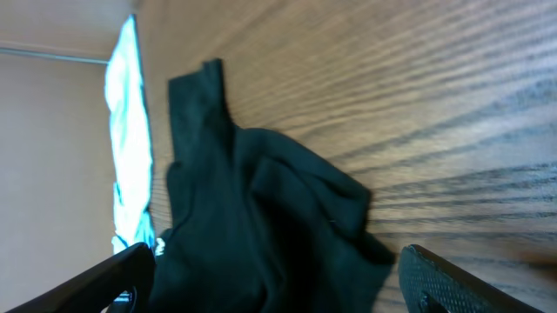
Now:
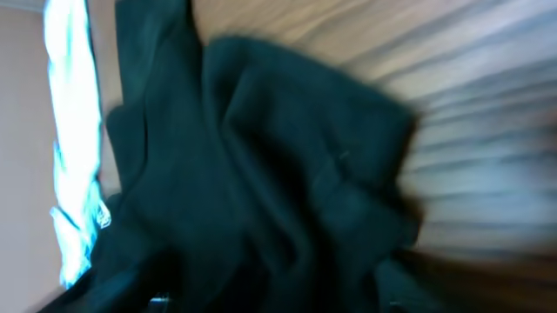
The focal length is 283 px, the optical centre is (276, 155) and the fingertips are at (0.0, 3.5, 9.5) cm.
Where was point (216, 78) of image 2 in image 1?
[243, 158]
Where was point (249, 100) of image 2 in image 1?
[266, 175]
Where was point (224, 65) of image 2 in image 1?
[249, 147]
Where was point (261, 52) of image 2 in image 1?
[275, 143]
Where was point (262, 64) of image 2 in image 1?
[275, 152]
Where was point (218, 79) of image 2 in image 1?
[245, 158]
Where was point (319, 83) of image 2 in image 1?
[311, 171]
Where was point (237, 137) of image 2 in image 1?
[255, 204]
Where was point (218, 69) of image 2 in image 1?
[245, 151]
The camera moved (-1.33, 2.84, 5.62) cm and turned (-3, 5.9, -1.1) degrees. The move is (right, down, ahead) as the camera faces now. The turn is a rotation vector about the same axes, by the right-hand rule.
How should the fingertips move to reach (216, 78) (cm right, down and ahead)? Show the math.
In image 1: (243, 158)
Lens distortion: small
Without the rotation = (243, 158) rotated by (3, -5.9, 1.1) degrees = (213, 142)
Shift in y = 142 - 78 = 64 px
Pixels from centre = 142 - 155 = -13 px
Depth = (focal length * move down - pixels from centre * move ahead) / shift = (283 * 2.84 - (-13) * 5.62) / 64 = (803.72 - (-73.06)) / 64 = 876.78 / 64 = 13.7 cm
Right of the camera = (x - centre x) * depth / focal length = (216 - 276) * 13.7 / 283 = -2.9 cm
Down from the camera = (y - centre y) * depth / focal length = (78 - 155) * 13.7 / 283 = -3.7 cm
From the fingertips = (right, down, depth) - fingertips = (-2.9, -3.7, 13.7) - (0.0, 3.5, 9.5) = (-2.9, -7.2, 4.2) cm
Between the fingers? no
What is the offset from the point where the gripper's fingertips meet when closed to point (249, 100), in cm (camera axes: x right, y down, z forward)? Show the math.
In image 1: (266, 175)
Lens distortion: small
Without the rotation = (266, 175) rotated by (3, -5.9, 1.1) degrees = (236, 160)
Shift in y = 160 - 100 = 60 px
Pixels from centre = 160 - 155 = 5 px
Depth = (focal length * move down - pixels from centre * move ahead) / shift = (283 * 2.84 - 5 * 5.62) / 60 = (803.72 - 28.1) / 60 = 775.62 / 60 = 12.9 cm
Right of the camera = (x - centre x) * depth / focal length = (249 - 276) * 12.9 / 283 = -1.2 cm
Down from the camera = (y - centre y) * depth / focal length = (100 - 155) * 12.9 / 283 = -2.5 cm
From the fingertips = (right, down, depth) - fingertips = (-1.2, -2.5, 12.9) - (0.0, 3.5, 9.5) = (-1.2, -6.0, 3.4) cm
Between the fingers? no
